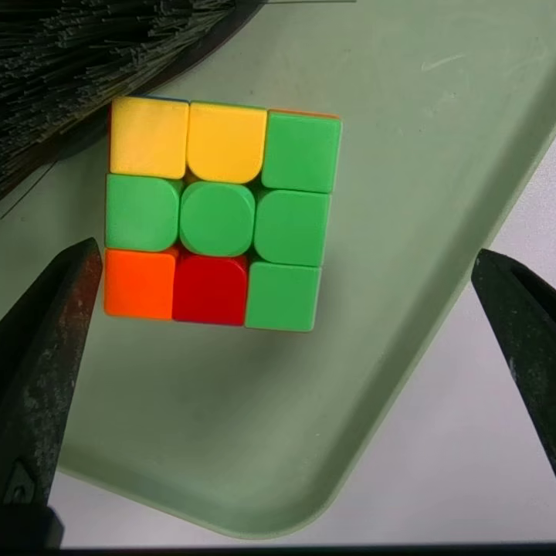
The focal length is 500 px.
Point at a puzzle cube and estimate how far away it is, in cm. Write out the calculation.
Position in the image: (220, 212)
Edge pixels: (106, 204), (326, 223)
Apparent size = sqrt((326 - 106)^2 + (223 - 204)^2) = 221 px
True size: about 5.4 cm
Distance = focal length * true size / apparent size = 500 * 5.4 / 221 = 12.2 cm
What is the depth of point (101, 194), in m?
0.175
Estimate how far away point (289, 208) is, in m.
0.123
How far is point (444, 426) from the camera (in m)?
0.206
